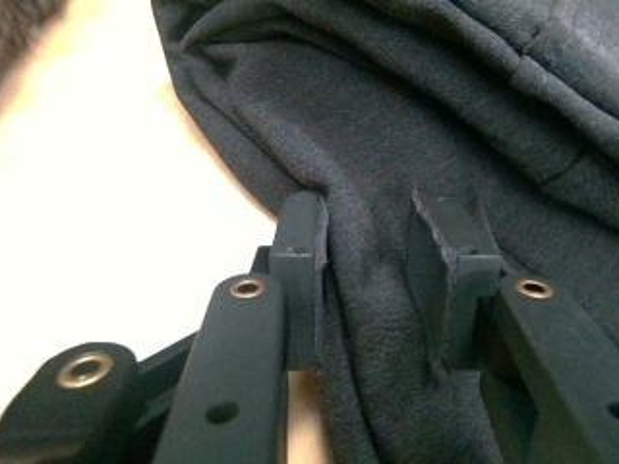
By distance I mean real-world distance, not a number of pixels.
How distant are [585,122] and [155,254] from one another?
109 mm

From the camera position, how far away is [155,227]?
119 millimetres

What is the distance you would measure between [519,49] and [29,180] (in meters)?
0.131

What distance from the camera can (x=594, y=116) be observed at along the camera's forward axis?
0.085 metres

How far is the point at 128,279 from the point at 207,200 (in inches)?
1.17

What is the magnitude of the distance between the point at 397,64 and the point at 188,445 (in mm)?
88

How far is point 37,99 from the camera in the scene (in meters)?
0.131

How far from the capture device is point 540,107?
0.301 feet

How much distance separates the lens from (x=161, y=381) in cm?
6.8

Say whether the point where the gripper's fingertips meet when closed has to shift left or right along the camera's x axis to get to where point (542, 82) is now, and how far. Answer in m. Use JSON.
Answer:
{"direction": "right", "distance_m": 0.032}

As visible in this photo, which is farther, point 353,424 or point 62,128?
point 62,128

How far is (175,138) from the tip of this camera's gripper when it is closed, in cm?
6.0

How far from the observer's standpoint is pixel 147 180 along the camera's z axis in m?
0.124

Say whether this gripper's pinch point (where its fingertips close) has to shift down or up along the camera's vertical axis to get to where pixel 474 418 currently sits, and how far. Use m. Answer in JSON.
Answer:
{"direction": "down", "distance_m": 0.037}

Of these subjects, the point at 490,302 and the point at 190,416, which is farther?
the point at 490,302

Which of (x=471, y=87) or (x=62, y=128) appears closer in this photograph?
(x=471, y=87)

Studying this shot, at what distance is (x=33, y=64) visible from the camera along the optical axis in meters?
0.135

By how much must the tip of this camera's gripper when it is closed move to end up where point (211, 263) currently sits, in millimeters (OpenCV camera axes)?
(-44, 7, 5)

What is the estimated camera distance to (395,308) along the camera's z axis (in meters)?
0.093

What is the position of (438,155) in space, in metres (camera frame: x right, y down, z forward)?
(0.033, -0.020, 0.106)

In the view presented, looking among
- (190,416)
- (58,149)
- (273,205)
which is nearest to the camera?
(190,416)

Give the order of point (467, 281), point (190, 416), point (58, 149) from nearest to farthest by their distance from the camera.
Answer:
point (190, 416) → point (467, 281) → point (58, 149)

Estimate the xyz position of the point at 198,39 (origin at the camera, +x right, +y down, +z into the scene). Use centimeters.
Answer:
(-3.1, -5.4, 12.0)

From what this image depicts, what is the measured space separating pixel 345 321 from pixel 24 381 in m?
0.079

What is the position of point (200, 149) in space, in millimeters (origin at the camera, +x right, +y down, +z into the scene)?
(-29, -22, 114)

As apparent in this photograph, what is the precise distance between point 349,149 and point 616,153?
61mm

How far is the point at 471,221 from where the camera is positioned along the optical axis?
87 millimetres
